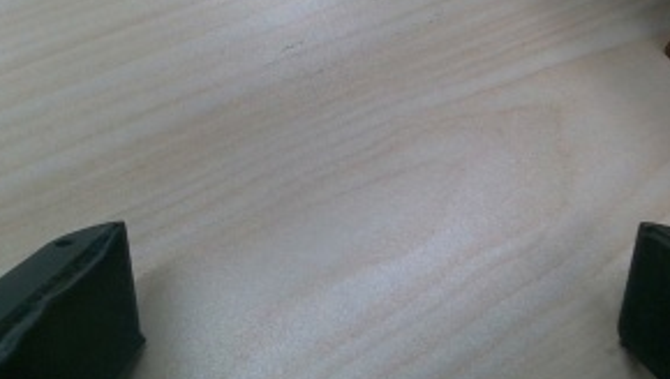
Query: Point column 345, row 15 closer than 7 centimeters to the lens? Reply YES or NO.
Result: NO
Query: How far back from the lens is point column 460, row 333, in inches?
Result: 3.8 inches
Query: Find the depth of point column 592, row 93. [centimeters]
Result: 12.6 centimeters
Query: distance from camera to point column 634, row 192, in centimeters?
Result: 11.2 centimeters
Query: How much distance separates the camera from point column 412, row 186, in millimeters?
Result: 113 millimeters
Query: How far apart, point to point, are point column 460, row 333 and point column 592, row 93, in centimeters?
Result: 7.1 centimeters
